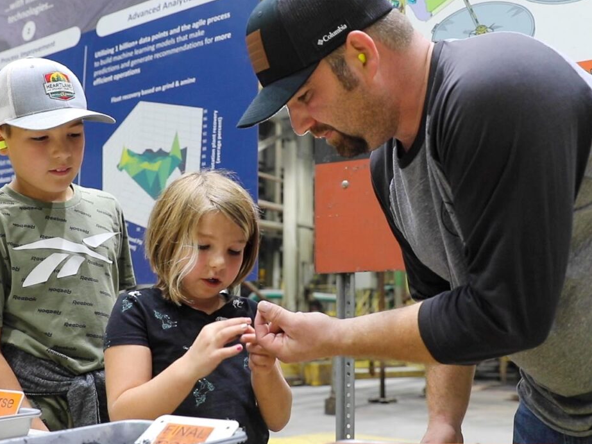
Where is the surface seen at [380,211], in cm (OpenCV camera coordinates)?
(25, -3, 196)

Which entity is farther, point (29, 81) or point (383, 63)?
point (29, 81)

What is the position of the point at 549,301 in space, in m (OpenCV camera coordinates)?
(0.29, 0.09, 0.78)

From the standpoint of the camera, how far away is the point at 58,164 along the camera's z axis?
1413 millimetres

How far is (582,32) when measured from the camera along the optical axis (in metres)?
1.70

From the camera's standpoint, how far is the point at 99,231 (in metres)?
1.52

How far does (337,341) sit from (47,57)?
243 cm

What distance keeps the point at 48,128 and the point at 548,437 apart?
3.52ft

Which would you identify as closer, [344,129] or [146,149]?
[344,129]

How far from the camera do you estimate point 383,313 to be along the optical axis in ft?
2.83

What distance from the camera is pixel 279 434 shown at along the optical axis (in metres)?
5.00

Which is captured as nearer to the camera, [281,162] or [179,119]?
[179,119]

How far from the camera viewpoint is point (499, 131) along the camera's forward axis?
2.46 feet

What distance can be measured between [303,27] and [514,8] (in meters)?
1.12

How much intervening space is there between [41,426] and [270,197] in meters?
10.7

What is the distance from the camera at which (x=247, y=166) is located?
82.5 inches

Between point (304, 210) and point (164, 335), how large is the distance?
30.6 ft

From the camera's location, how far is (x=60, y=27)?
2.82 m

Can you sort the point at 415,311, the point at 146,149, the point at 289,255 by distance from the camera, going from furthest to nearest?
the point at 289,255 > the point at 146,149 > the point at 415,311

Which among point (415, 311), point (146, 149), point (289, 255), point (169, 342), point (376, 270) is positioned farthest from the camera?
point (289, 255)

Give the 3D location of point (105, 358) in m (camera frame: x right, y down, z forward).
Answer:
(-0.35, 0.25, 1.21)

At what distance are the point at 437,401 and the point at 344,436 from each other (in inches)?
32.6

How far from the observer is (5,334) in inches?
53.7
